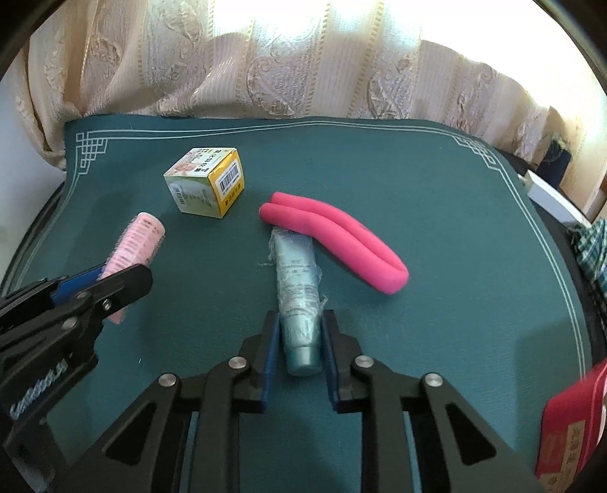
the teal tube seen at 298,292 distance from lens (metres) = 0.128
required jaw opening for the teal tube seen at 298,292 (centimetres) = 2.4
